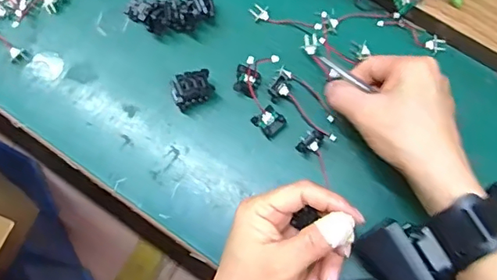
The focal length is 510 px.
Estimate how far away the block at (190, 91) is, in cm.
41.7
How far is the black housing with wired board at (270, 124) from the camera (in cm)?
41.3
